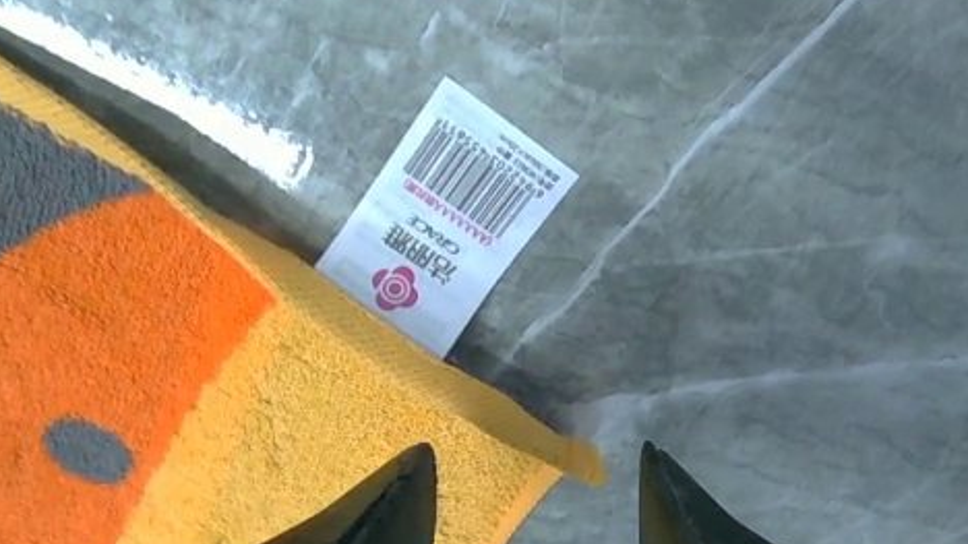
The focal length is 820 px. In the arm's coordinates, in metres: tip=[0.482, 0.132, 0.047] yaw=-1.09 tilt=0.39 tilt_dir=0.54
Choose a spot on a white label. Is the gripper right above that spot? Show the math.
White label: at (466, 191)
Going straight down, the gripper lands at: (542, 386)
Error right in the picture ≈ -0.014 m
Error up in the picture ≈ 0.043 m
Picture right, in the arm's axes = (cos(yaw), sin(yaw)) = (cos(-1.09), sin(-1.09)) = (0.462, -0.887)
Picture up, in the arm's axes = (-sin(yaw), cos(yaw)) = (0.887, 0.462)
Move = error right × picture right + error up × picture up = -0.014 × (0.462, -0.887) + 0.043 × (0.887, 0.462) = (0.032, 0.032) m
Goal = tip + move = (0.482, 0.132) + (0.032, 0.032) = (0.514, 0.164) m
Length of the move = √(0.032² + 0.032²) = 0.045 m
Lined up (within 0.02 m)? 0.045 ≥ 0.02, so no
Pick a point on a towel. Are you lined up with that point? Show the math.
Towel: at (129, 389)
Going straight down, the gripper lands at: (542, 386)
Error right in the picture ≈ -0.092 m
Error up in the picture ≈ -0.002 m
Picture right, in the arm's axes = (cos(yaw), sin(yaw)) = (cos(-1.09), sin(-1.09)) = (0.462, -0.887)
Picture up, in the arm's axes = (-sin(yaw), cos(yaw)) = (0.887, 0.462)
Move = error right × picture right + error up × picture up = -0.092 × (0.462, -0.887) + (-0.002) × (0.887, 0.462) = (-0.044, 0.081) m
Goal = tip + move = (0.482, 0.132) + (-0.044, 0.081) = (0.438, 0.213) m
Length of the move = √((-0.044)² + 0.081²) = 0.092 m
Lined up (within 0.02 m)? 0.092 ≥ 0.02, so no
